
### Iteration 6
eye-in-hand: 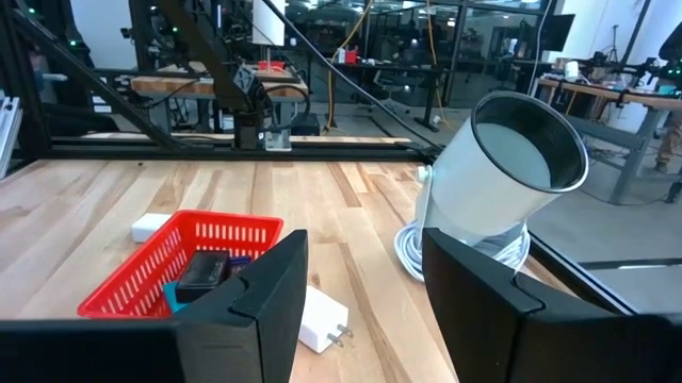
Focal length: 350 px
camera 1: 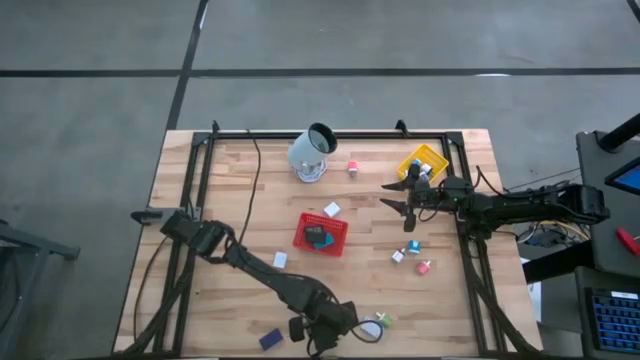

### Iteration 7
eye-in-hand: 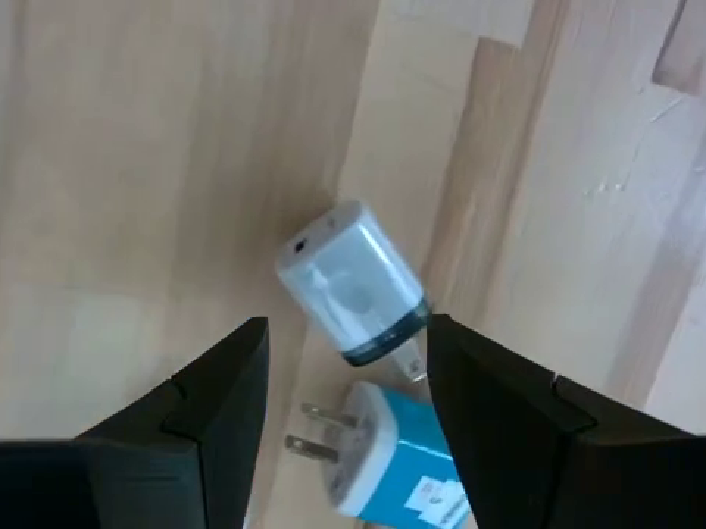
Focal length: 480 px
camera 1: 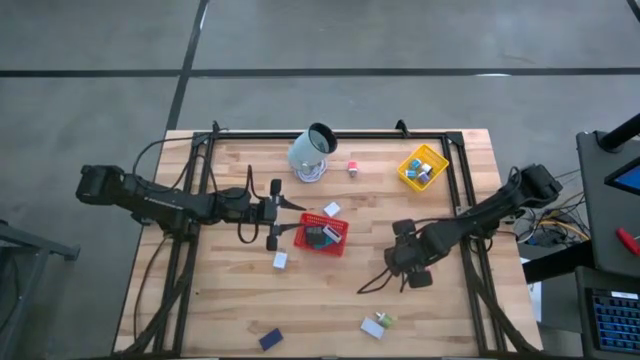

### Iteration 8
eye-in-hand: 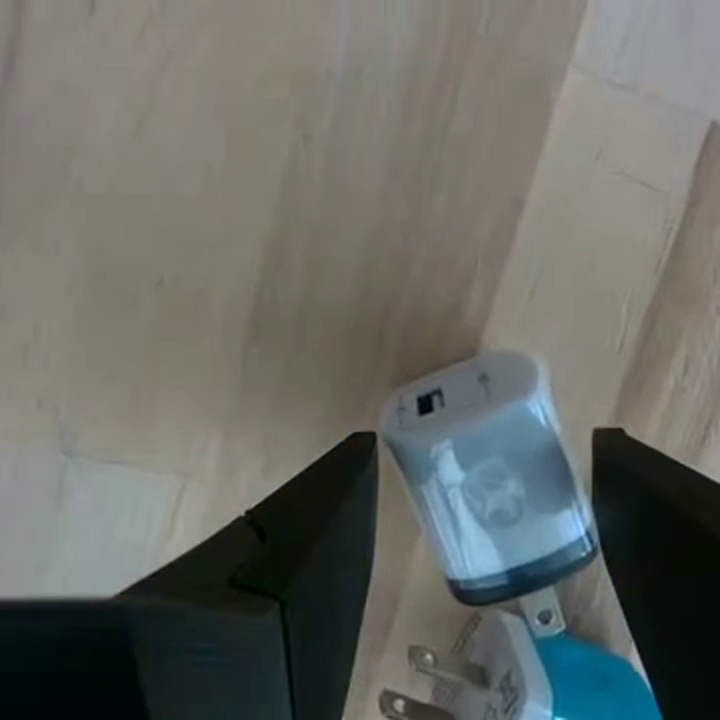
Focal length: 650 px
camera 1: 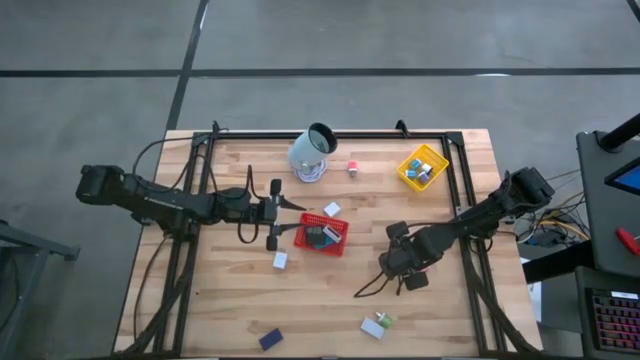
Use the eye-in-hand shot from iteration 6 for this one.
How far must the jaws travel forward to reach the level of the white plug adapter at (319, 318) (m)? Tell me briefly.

0.131 metres.

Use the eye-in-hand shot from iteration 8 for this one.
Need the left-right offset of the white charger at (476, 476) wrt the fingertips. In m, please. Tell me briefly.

Close to 0.004 metres to the left.

